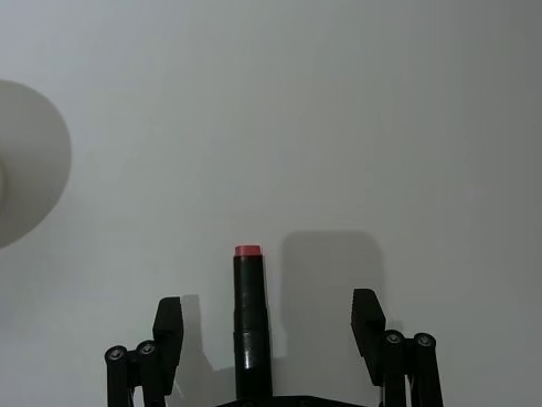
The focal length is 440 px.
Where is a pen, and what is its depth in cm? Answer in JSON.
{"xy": [251, 313], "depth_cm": 19.3}
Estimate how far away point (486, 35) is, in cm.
27.7
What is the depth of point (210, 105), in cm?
24.1
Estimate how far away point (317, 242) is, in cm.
22.2
